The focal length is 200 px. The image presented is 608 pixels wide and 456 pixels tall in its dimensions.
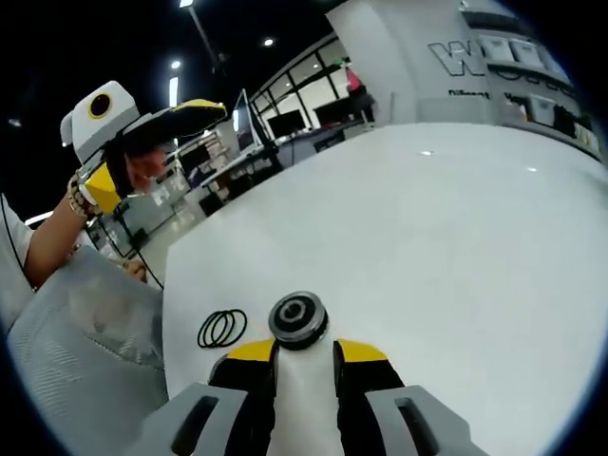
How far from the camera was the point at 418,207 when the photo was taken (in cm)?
21.3

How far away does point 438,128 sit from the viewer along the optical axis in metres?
0.57

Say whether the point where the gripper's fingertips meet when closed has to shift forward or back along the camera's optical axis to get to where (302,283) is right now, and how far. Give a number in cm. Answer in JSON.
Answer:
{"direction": "forward", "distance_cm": 5.9}

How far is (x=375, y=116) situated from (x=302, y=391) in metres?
2.50

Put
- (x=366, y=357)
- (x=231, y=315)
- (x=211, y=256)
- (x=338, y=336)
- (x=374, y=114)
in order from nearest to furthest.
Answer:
(x=366, y=357) < (x=338, y=336) < (x=231, y=315) < (x=211, y=256) < (x=374, y=114)

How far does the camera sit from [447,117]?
2.346 feet

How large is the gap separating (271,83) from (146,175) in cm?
447.6

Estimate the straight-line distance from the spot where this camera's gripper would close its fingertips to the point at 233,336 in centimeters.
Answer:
8.0

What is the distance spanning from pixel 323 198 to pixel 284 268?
169 millimetres

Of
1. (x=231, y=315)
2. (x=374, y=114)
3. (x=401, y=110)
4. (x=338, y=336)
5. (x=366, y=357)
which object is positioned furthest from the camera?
(x=374, y=114)

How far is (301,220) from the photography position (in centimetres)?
29.4

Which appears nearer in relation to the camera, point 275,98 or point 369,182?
point 369,182

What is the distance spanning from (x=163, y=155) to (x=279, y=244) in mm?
178

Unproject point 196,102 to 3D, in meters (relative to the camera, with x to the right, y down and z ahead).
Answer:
(-0.083, -0.105, 0.107)

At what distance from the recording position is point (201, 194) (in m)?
3.23

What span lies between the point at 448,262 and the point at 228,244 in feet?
1.04

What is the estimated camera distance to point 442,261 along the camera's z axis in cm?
13.9

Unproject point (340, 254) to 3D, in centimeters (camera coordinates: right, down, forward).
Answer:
(3.4, 1.3, 19.9)

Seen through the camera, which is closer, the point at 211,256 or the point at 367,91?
the point at 211,256

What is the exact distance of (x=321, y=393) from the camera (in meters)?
0.10

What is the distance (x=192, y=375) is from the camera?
128 mm

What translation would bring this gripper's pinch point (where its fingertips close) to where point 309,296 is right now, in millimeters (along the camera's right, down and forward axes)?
(-2, -22, 14)

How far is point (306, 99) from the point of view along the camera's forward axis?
3158mm

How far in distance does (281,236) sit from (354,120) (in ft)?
7.67

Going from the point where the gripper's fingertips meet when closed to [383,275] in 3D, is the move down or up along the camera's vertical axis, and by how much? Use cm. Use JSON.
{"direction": "up", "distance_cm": 3.3}

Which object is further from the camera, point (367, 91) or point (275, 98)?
point (275, 98)

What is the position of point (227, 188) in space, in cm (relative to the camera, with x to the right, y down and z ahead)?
(-145.4, -96.5, 339.8)
